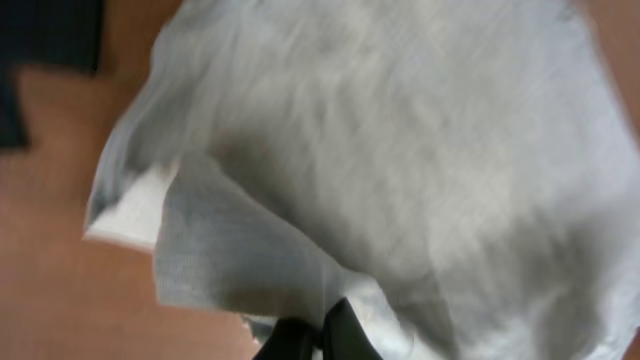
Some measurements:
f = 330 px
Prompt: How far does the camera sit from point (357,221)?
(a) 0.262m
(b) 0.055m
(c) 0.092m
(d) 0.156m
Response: a

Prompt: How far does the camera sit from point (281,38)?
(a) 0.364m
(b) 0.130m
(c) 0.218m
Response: c

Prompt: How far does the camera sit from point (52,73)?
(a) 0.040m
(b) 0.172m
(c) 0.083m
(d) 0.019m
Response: b

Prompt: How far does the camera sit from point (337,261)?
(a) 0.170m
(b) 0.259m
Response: b

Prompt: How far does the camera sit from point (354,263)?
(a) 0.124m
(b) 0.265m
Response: b

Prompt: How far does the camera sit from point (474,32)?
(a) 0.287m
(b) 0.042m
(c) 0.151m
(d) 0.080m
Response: a

